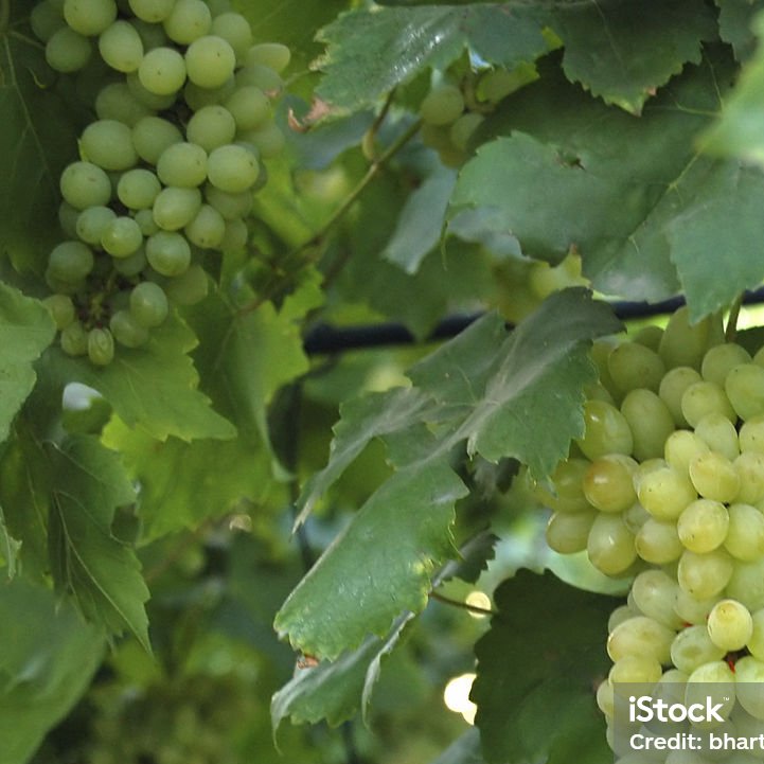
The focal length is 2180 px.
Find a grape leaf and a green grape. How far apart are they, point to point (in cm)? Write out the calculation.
Grape leaf: pixel (641, 191), depth ≈ 66.6 cm
Green grape: pixel (646, 422), depth ≈ 66.2 cm
Gap in the image plane ≈ 7.1 cm
Depth gap = 66.6 - 66.2 = 0.4 cm
Distance = sqrt(gap in the image plane^2 + depth gap^2) = sqrt(7.1^2 + 0.4^2) = 7.1 cm
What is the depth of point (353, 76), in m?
0.701
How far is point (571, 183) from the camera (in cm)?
66.5
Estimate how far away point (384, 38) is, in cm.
70.4
